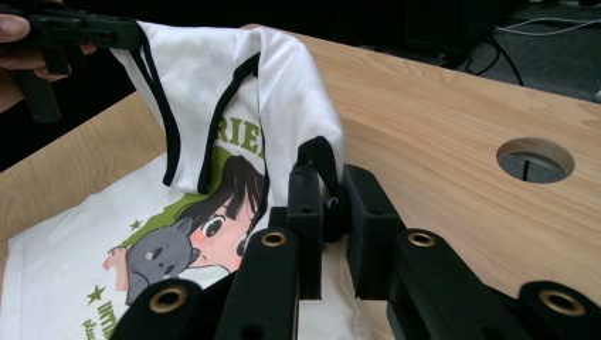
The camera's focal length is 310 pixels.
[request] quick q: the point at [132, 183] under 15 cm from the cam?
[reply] no
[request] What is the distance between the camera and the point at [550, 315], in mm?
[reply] Roughly 51 mm.
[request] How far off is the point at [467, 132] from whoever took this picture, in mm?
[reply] That's 278 mm.
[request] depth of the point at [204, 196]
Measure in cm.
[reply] Around 30.6 cm.
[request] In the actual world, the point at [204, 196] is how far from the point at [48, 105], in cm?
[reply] It comes to 18.3 cm.
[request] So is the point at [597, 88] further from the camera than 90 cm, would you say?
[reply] yes
